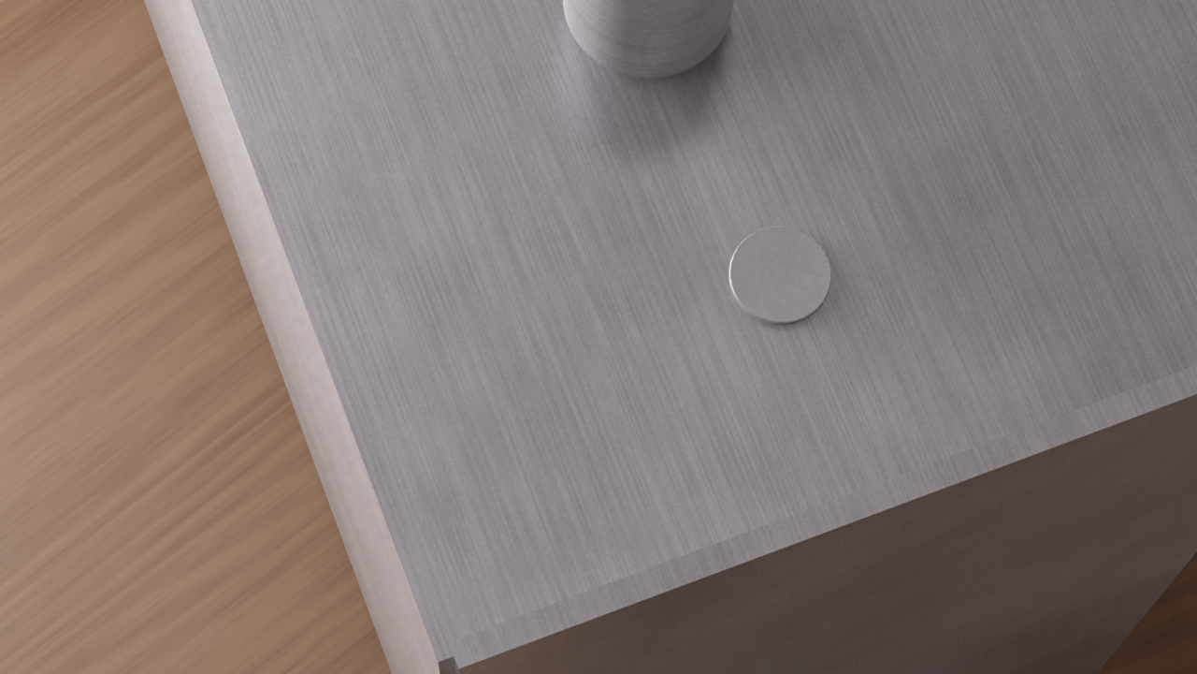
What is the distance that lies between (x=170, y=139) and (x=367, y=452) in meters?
0.434

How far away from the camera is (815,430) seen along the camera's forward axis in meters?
0.649

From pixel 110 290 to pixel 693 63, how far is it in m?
0.415

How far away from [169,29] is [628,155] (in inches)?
10.83

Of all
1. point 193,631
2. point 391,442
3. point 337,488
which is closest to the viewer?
point 391,442

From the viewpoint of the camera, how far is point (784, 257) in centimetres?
65.9

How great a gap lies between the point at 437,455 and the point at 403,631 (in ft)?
0.417

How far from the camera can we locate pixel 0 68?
41.91 inches

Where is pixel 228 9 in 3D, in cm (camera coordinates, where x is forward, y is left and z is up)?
(67.7, 8.2, 7.3)

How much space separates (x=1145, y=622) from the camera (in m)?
1.008

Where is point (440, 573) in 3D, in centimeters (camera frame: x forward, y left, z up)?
(63.7, 3.3, -4.9)

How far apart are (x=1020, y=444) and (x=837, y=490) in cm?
4.1

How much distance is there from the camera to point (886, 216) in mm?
664

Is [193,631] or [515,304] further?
[193,631]

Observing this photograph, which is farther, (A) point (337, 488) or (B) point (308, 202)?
(A) point (337, 488)

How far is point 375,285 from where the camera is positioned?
65.7cm

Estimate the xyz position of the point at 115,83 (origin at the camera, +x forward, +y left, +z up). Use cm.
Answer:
(106.3, 16.9, 8.8)

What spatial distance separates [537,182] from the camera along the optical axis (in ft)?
2.183

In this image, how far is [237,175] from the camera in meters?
0.781

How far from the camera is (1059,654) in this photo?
930 mm

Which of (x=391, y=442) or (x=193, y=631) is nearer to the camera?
(x=391, y=442)

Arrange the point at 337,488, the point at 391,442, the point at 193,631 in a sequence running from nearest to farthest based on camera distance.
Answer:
1. the point at 391,442
2. the point at 337,488
3. the point at 193,631

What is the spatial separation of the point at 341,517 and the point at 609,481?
0.300m
